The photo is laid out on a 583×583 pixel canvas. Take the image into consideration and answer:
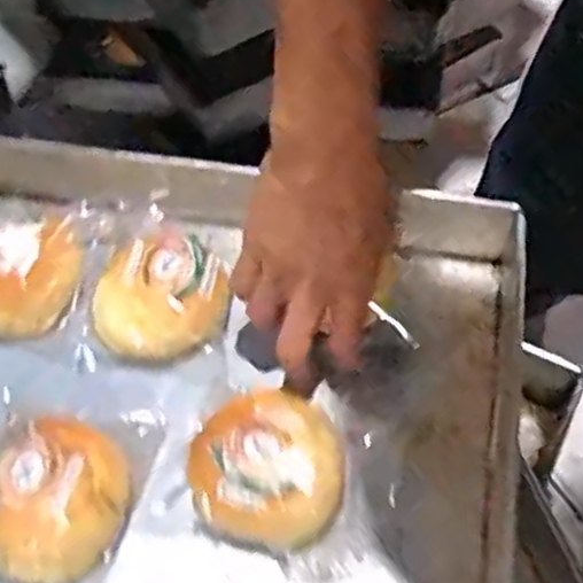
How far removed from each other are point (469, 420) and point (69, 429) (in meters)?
0.25

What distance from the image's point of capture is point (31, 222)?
22.68 inches

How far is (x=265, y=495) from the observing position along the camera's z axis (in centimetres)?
44.8

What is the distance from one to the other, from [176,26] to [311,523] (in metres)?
0.59

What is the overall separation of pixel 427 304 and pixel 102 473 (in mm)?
250

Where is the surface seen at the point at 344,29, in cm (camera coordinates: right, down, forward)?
(2.7, -13.2, 39.8)

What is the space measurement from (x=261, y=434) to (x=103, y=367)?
14.8 centimetres

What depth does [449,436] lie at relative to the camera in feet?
1.69

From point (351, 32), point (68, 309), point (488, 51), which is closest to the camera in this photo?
point (351, 32)

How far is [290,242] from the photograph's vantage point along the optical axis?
1.521ft

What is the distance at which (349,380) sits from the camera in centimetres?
53.9

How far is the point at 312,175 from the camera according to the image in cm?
44.0

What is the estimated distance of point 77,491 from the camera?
17.86 inches

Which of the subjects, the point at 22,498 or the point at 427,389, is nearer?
the point at 22,498

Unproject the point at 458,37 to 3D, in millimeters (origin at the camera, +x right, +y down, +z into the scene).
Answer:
(205, -313, 975)

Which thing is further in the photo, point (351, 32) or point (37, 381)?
point (37, 381)

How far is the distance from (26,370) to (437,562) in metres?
0.30

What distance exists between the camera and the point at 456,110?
1.06 metres

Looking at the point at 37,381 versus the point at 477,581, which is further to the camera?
the point at 37,381

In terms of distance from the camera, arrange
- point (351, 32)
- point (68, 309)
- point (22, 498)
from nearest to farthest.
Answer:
point (351, 32) → point (22, 498) → point (68, 309)

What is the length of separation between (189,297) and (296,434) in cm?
12.7

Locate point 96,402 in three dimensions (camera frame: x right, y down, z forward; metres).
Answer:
(-0.131, 0.074, 0.537)

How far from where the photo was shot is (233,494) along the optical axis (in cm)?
45.0
